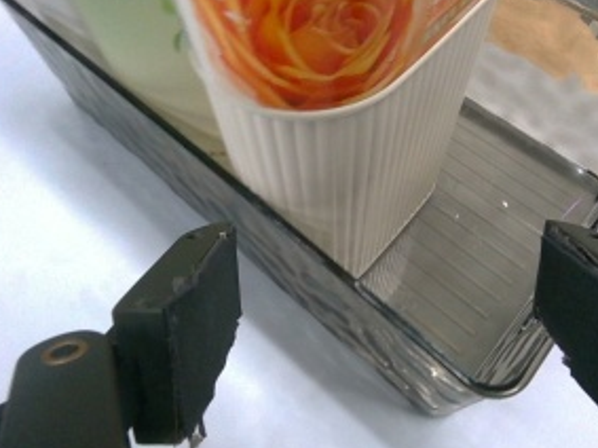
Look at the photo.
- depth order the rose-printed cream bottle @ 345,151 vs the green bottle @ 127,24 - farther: the green bottle
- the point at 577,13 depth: 0.176 m
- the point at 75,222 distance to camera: 0.232 m
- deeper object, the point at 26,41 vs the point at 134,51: the point at 26,41
